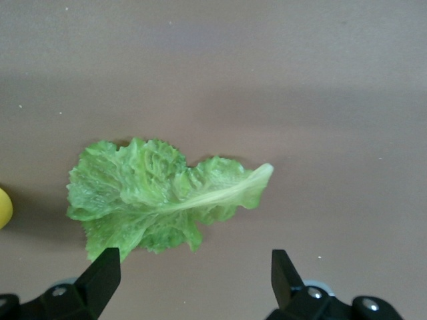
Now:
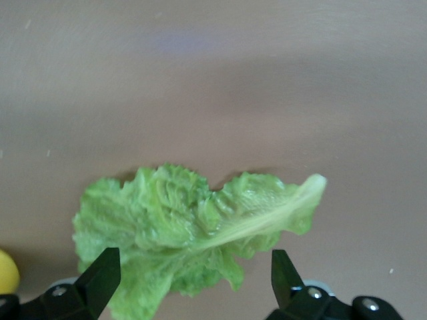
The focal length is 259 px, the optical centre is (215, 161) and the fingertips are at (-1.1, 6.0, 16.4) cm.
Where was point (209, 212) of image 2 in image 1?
[182, 182]
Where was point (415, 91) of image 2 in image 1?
[354, 117]
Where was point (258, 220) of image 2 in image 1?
[219, 192]
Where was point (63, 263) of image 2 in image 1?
[54, 206]
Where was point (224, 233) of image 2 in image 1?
[191, 200]
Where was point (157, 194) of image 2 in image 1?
[144, 161]
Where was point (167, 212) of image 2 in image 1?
[149, 177]
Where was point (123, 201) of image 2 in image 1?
[116, 161]
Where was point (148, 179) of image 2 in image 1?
[139, 147]
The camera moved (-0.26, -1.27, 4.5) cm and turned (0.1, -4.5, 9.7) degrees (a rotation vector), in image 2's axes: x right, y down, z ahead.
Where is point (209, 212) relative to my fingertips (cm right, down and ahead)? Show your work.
In image 1: (182, 182)
Lens distortion: small
Corrected for the turn = (182, 182) rotated by (-0.1, 4.5, -9.7) degrees = (206, 186)
Shift in y = 186 - 212 = -26 px
Pixels from centre = 186 - 161 = 25 px
Depth = (focal length * move down - pixels from centre * move ahead) / shift = (259 * (-1.27) - 25 * 4.5) / (-26) = (-328.93 - 112.5) / (-26) = -441.43 / (-26) = 17.0 cm
Right of the camera = (x - centre x) * depth / focal length = (209 - 215) * 17.0 / 259 = -0.4 cm
Down from the camera = (y - centre y) * depth / focal length = (212 - 161) * 17.0 / 259 = 3.3 cm
From the fingertips = (right, down, depth) - fingertips = (-0.4, 3.3, 17.0) - (-1.1, 6.0, 16.4) = (0.7, -2.7, 0.6) cm
Would closing now pinch that exact spot? no
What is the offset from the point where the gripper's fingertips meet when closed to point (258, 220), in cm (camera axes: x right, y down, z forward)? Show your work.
In image 1: (219, 192)
Lens distortion: small
Corrected for the turn = (219, 192) rotated by (-0.1, 4.5, -9.7) degrees = (245, 190)
Shift in y = 190 - 220 = -30 px
Pixels from centre = 190 - 161 = 29 px
Depth = (focal length * move down - pixels from centre * move ahead) / shift = (259 * (-1.27) - 29 * 4.5) / (-30) = (-328.93 - 130.5) / (-30) = -459.43 / (-30) = 15.3 cm
Right of the camera = (x - centre x) * depth / focal length = (258 - 215) * 15.3 / 259 = 2.5 cm
Down from the camera = (y - centre y) * depth / focal length = (220 - 161) * 15.3 / 259 = 3.5 cm
From the fingertips = (right, down, depth) - fingertips = (2.5, 3.5, 15.3) - (-1.1, 6.0, 16.4) = (3.6, -2.5, -1.1) cm
Would closing now pinch that exact spot? no
